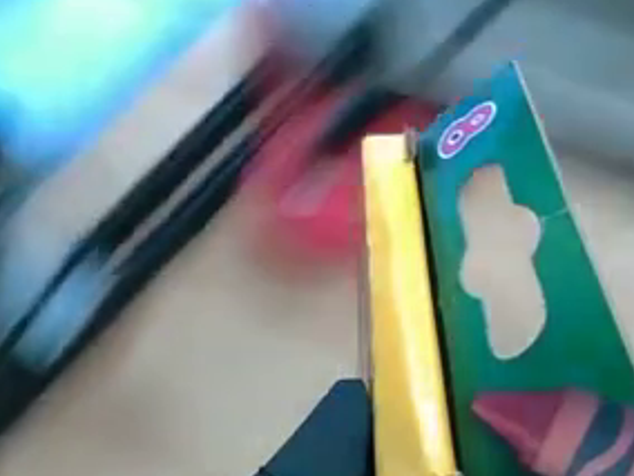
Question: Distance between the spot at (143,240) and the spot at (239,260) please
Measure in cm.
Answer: I'd say 8.4 cm.

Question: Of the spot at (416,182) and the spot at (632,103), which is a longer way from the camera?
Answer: The spot at (632,103) is further away.

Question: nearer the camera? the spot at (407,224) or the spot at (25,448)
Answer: the spot at (407,224)

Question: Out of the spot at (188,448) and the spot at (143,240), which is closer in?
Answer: Should be the spot at (188,448).

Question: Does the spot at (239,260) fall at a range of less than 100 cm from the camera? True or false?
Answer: true

